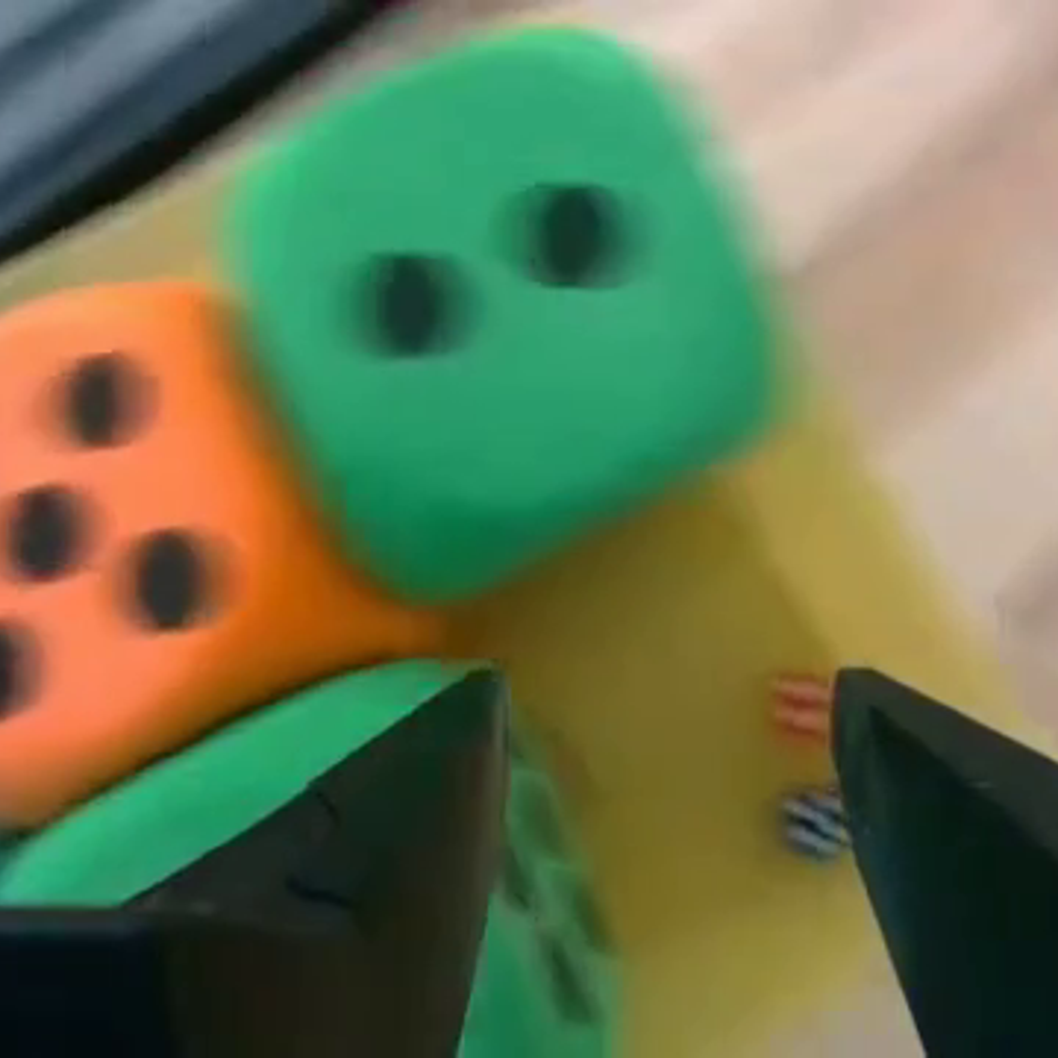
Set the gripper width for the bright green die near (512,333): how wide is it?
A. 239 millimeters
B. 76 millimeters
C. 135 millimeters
B.
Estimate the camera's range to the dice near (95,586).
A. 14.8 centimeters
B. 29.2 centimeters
A.
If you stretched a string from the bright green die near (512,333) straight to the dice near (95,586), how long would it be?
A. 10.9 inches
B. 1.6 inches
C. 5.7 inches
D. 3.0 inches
D.
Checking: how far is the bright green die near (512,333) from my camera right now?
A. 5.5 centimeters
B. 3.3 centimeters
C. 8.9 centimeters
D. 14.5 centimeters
D.
